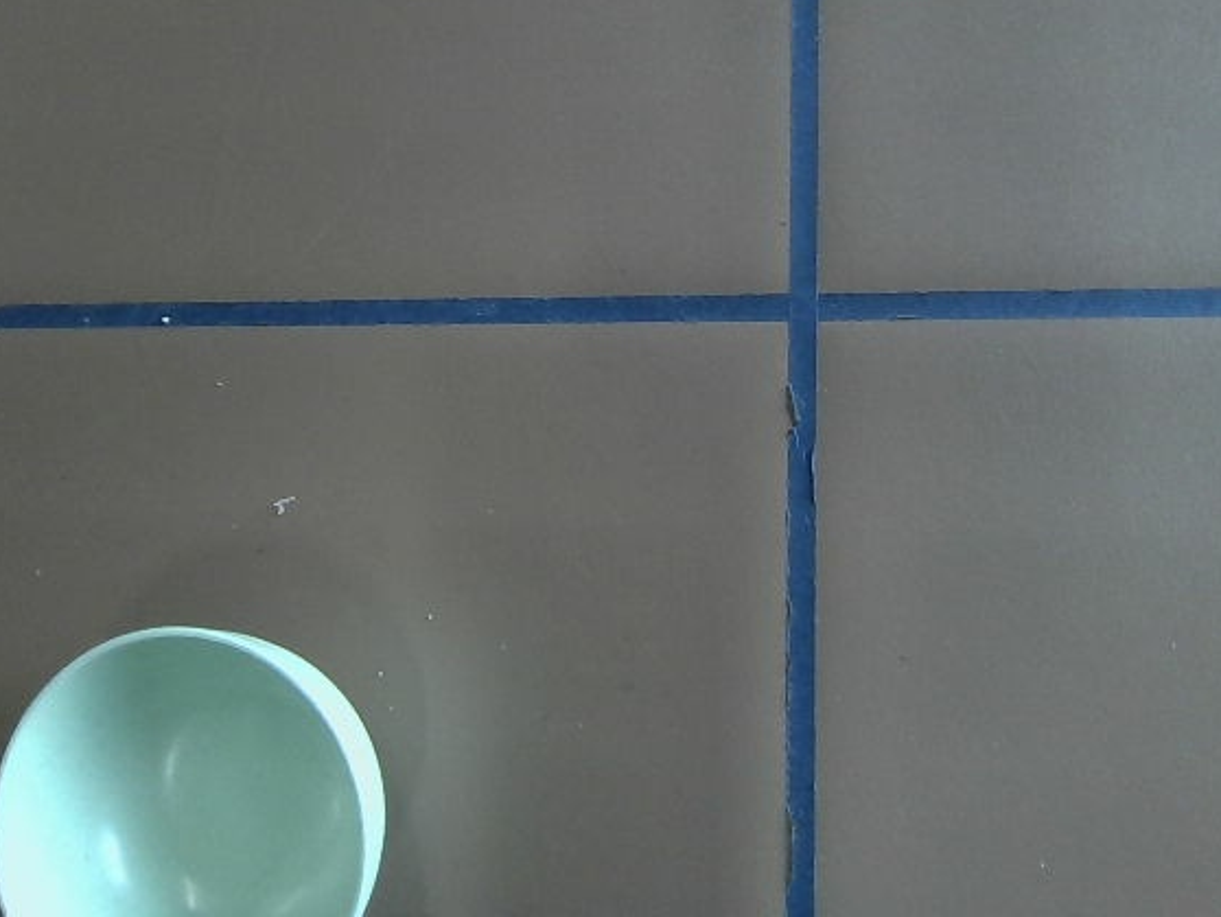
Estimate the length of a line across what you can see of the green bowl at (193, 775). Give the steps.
Physical size ≈ 12.5 cm
Edges: (1, 771), (379, 771)
Size in the image = 379 - 1 = 378 px
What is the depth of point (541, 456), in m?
0.380
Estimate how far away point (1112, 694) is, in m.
0.346
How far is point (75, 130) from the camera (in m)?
0.417
